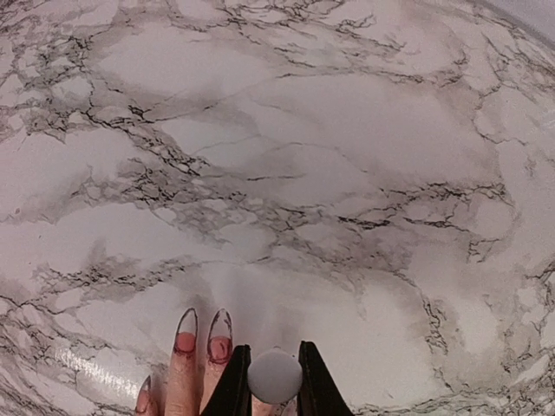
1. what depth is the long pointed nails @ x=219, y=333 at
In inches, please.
about 5.3 in
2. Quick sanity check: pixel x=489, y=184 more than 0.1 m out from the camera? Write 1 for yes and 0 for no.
1
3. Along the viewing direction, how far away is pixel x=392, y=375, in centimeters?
about 15.1 cm
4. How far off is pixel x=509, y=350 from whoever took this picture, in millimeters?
about 149 mm
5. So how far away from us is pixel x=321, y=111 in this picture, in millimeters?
about 172 mm
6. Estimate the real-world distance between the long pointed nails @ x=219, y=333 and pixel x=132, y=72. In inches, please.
about 6.9 in
